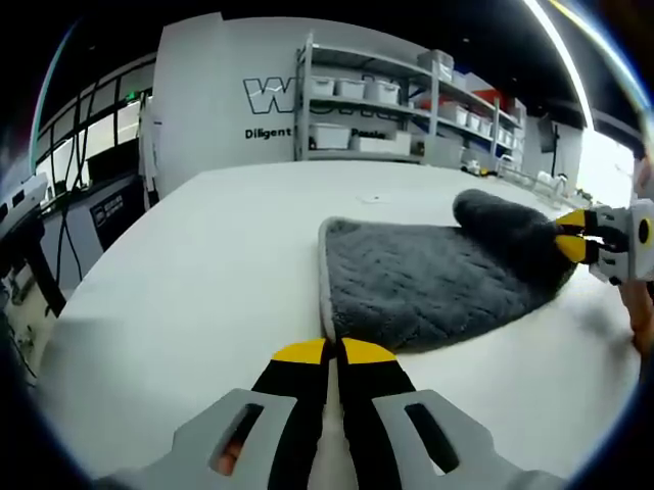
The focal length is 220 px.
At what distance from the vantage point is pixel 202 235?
0.253 m

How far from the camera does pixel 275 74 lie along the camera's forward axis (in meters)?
1.868

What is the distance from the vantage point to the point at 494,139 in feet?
8.064

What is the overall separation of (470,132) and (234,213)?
3441 millimetres

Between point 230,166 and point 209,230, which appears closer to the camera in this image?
point 209,230

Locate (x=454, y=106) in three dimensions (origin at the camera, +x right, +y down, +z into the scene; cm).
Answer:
(167.7, -187.5, 216.4)

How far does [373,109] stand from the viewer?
2396mm

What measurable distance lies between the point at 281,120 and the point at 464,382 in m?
2.660

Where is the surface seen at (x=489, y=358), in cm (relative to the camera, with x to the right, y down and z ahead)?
(10.7, 7.8, 10.2)

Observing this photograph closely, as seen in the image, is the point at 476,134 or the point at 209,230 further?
the point at 476,134

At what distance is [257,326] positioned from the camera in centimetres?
13.5

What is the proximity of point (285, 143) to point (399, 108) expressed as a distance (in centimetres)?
135.1

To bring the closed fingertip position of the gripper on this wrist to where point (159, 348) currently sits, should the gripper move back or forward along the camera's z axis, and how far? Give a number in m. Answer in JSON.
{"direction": "back", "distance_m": 0.023}

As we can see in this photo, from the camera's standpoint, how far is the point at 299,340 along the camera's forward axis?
127 millimetres

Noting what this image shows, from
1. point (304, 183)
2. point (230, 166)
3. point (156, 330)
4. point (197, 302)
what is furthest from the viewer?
point (230, 166)

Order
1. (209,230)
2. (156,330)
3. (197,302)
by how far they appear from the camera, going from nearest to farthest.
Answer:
(156,330)
(197,302)
(209,230)

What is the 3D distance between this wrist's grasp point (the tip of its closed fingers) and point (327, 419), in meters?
0.056

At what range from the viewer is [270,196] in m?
0.408

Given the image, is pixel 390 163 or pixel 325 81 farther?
pixel 325 81

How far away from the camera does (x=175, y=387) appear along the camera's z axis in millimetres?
81

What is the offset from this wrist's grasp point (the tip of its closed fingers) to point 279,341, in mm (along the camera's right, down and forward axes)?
(-30, 11, 1)

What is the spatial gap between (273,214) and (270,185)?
21.4 cm

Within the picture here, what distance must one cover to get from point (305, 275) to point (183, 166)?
100.30 inches

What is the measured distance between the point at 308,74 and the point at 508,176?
1794 millimetres

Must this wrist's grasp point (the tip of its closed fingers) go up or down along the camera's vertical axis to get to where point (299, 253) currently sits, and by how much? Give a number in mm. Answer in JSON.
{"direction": "up", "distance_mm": 41}

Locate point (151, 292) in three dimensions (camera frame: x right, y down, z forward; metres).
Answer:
(-0.168, 0.045, 0.148)

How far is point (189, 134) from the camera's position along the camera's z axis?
5.863ft
